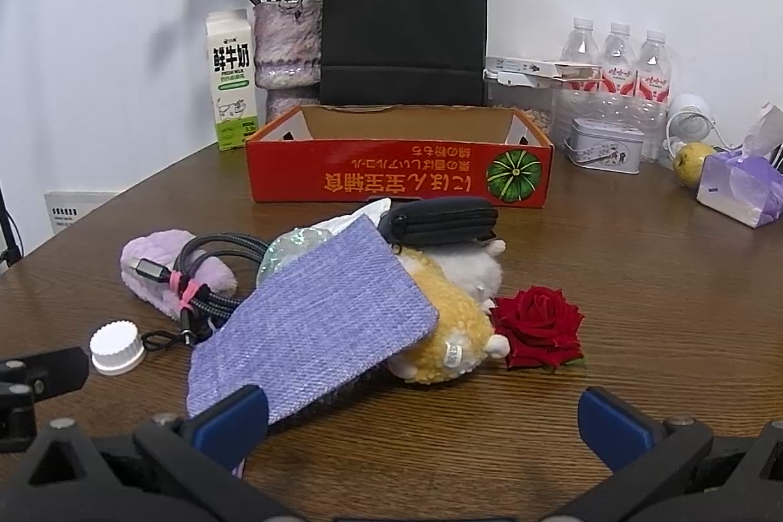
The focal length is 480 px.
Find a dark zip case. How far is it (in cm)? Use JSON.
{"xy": [443, 220], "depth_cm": 28.3}
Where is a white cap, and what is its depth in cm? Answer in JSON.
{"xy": [118, 348], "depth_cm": 25.4}
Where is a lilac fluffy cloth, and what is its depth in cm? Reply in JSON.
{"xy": [159, 258], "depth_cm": 30.7}
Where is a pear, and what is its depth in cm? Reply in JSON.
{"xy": [695, 163], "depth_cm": 57.5}
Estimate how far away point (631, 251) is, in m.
0.424
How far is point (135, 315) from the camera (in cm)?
31.1
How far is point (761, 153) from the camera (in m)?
0.517
